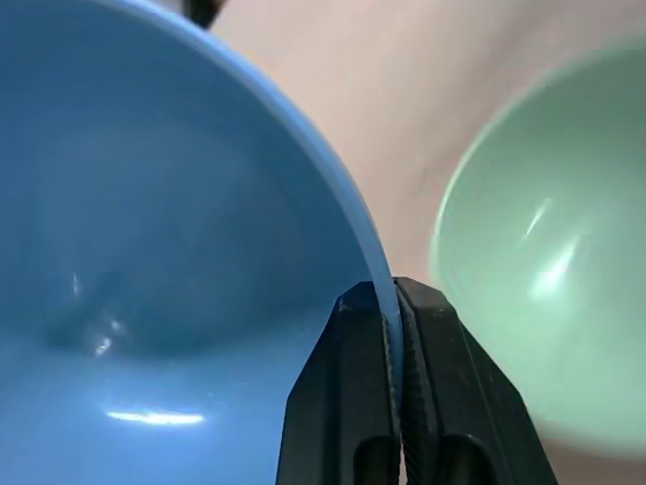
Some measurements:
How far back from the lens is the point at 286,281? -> 0.114 metres.
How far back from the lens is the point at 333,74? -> 0.378 metres.
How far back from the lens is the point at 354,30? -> 0.371 metres.
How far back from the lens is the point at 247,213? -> 0.111 metres.
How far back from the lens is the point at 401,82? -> 0.313 metres.
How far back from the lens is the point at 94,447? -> 0.142 metres.
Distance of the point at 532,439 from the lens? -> I'd say 0.059 metres.
